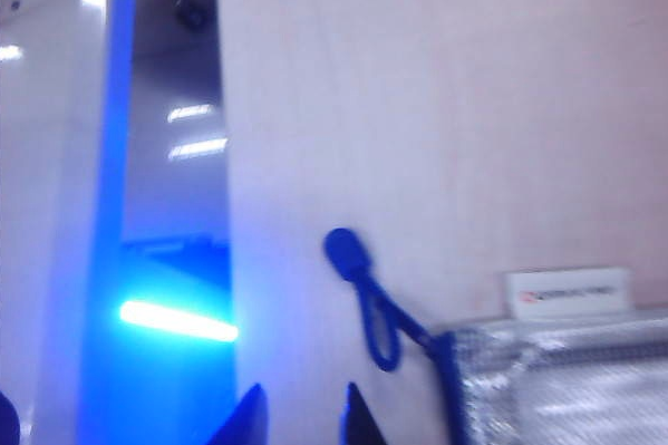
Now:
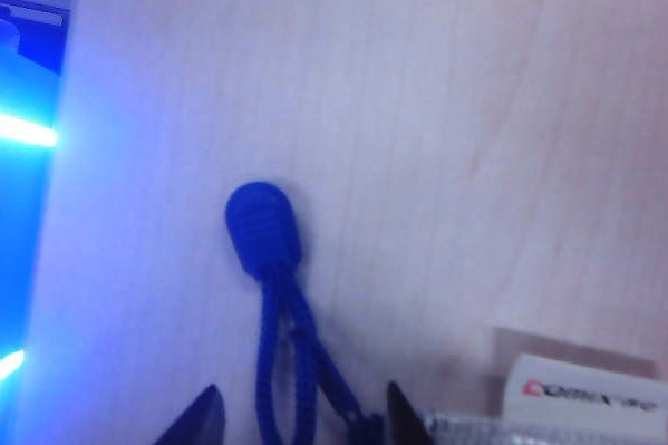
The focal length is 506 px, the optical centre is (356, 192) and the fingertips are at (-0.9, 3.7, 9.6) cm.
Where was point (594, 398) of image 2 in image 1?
[571, 293]
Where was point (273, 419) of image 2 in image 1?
[377, 349]
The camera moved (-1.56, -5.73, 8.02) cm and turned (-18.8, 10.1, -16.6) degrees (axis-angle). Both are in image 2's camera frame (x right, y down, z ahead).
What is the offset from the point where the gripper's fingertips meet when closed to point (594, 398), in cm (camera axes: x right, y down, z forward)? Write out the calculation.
In image 1: (571, 293)
Lens distortion: small
Without the rotation = (571, 293) rotated by (18.8, -10.1, 16.6) degrees = (457, 167)
Disparity in y = 167 - 398 = -231 px
Pixels from centre = 167 - 192 = -25 px
Depth = (focal length · move down - pixels from centre · move ahead) / disparity = (506 · (-5.73) - (-25) · 8.02) / (-231) = (-2899.38 - (-200.5)) / (-231) = -2698.88 / (-231) = 11.7 cm
Right of the camera = (x - centre x) · depth / focal length = (594 - 356) · 11.7 / 506 = 5.5 cm
Down from the camera = (y - centre y) · depth / focal length = (398 - 192) · 11.7 / 506 = 4.8 cm
From the fingertips = (right, down, depth) - fingertips = (5.5, 4.8, 11.7) - (-0.9, 3.7, 9.6) = (6.4, 1.1, 2.1) cm
If I closed now, would that point be between the fingertips? no
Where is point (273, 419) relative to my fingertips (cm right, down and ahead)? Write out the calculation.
In image 1: (377, 349)
Lens distortion: small
Without the rotation = (377, 349) rotated by (18.8, -10.1, 16.6) degrees = (268, 168)
Disparity in y = 168 - 419 = -251 px
Pixels from centre = 168 - 192 = -24 px
Depth = (focal length · move down - pixels from centre · move ahead) / disparity = (506 · (-5.73) - (-24) · 8.02) / (-251) = (-2899.38 - (-192.48)) / (-251) = -2706.9 / (-251) = 10.8 cm
Right of the camera = (x - centre x) · depth / focal length = (273 - 356) · 10.8 / 506 = -1.8 cm
Down from the camera = (y - centre y) · depth / focal length = (419 - 192) · 10.8 / 506 = 4.8 cm
From the fingertips = (right, down, depth) - fingertips = (-1.8, 4.8, 10.8) - (-0.9, 3.7, 9.6) = (-0.9, 1.1, 1.2) cm
If I closed now, would that point be between the fingertips? maybe
